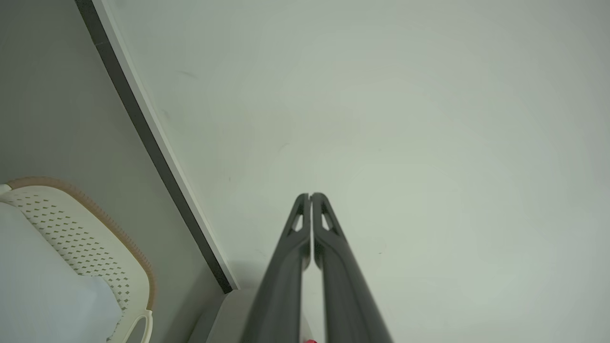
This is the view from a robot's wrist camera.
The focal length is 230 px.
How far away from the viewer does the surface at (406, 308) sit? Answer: 867 mm
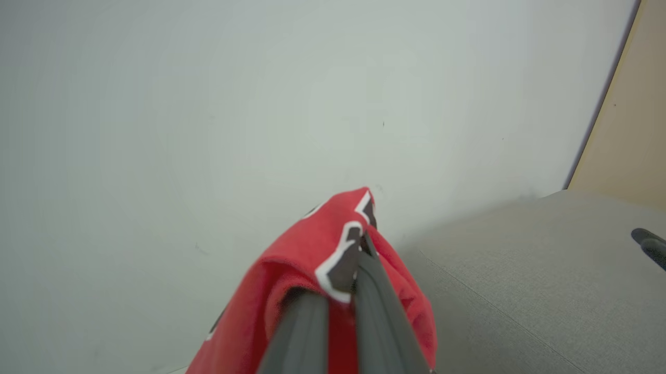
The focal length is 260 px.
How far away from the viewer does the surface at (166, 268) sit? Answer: 457 mm
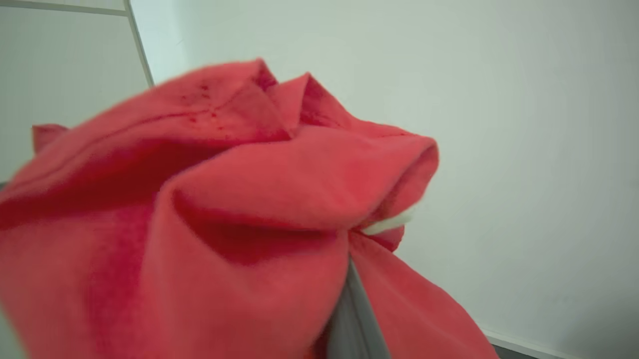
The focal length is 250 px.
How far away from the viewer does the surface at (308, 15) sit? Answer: 496 mm
